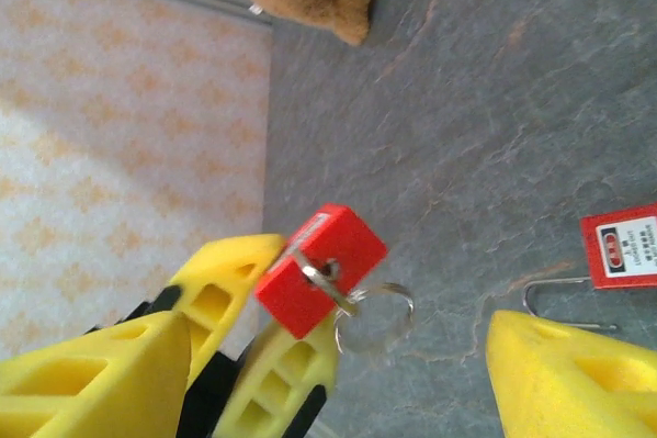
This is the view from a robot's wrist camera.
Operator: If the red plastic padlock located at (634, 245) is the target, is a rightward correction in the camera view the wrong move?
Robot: no
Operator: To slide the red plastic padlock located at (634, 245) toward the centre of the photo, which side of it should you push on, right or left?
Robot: right
